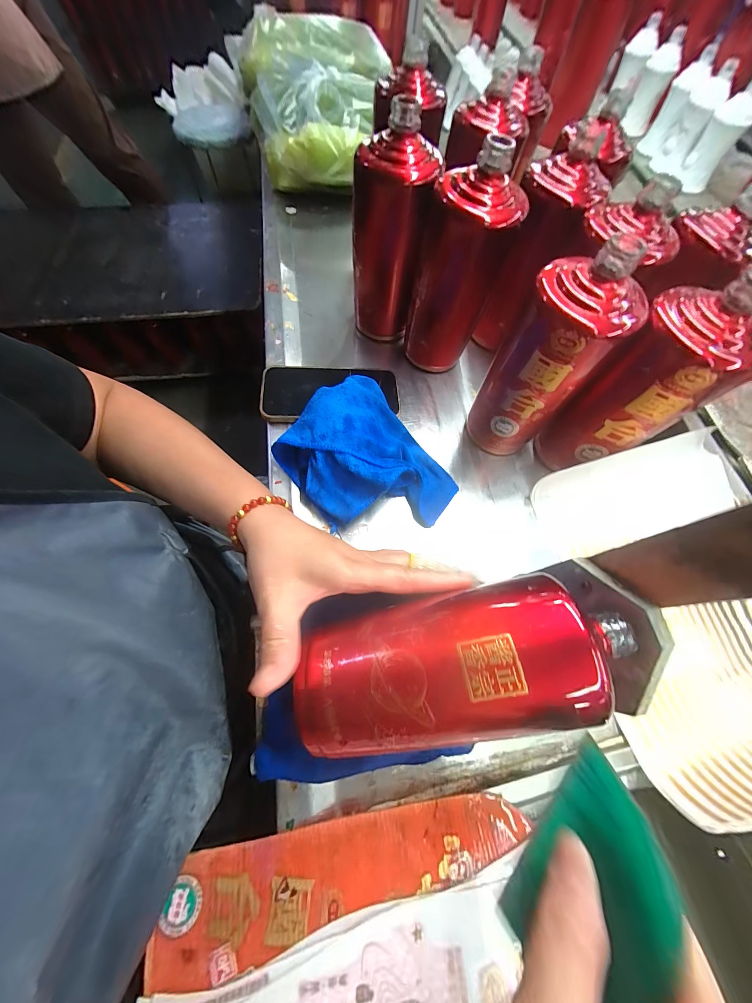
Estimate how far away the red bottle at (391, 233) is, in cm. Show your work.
Endpoints: (414, 96), (358, 330)
Actual span ≈ 28.9 cm
Span in pixels = sqrt((414 - 358)^2 + (330 - 96)^2) = 241 px
Focal length ≈ 320 px
Depth = focal length * actual span / span in pixels = 320 * 28.9 / 241 = 38.4 cm
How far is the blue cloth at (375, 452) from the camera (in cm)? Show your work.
Endpoints: (320, 388), (430, 527)
Actual span ≈ 18.1 cm
Span in pixels = sqrt((430 - 320)^2 + (527 - 388)^2) = 177 px
Depth = focal length * actual span / span in pixels = 320 * 18.1 / 177 = 32.7 cm
